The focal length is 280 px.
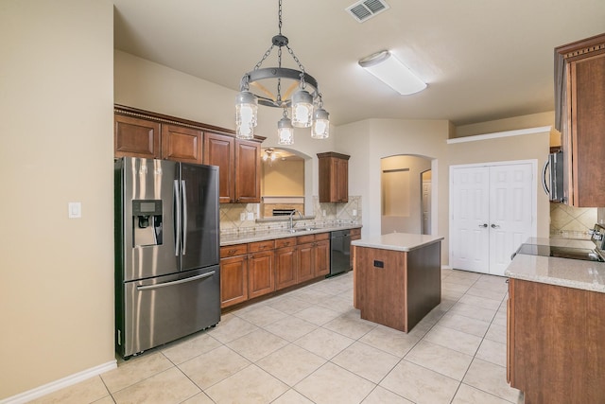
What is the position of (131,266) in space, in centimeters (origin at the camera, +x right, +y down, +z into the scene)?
(-146, 55, 240)

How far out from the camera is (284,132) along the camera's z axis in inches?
95.3

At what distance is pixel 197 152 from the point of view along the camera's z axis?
3311mm

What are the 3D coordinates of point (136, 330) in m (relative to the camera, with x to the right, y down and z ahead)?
(-1.43, 1.11, 2.42)

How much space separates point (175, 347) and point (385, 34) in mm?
3610

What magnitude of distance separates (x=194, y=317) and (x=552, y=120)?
21.3ft

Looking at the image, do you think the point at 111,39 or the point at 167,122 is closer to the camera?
the point at 111,39

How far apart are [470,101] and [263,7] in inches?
147

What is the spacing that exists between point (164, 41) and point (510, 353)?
4.00m

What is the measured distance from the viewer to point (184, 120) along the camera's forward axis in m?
3.16

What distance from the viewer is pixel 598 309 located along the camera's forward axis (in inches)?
62.8

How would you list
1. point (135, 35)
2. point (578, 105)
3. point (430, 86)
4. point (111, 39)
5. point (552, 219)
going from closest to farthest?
1. point (578, 105)
2. point (111, 39)
3. point (135, 35)
4. point (430, 86)
5. point (552, 219)

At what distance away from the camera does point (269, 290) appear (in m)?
3.82

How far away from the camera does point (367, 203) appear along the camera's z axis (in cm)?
555

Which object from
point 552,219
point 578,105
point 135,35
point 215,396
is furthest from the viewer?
point 552,219

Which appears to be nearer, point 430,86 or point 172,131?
point 172,131

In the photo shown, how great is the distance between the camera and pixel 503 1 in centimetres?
228

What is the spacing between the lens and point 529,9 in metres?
2.38

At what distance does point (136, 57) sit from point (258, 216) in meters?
2.57

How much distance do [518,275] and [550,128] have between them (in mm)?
4287

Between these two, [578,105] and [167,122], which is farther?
[167,122]

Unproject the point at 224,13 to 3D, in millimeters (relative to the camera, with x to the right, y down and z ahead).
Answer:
(-681, -1642, 2449)

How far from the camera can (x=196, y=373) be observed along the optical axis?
225 cm
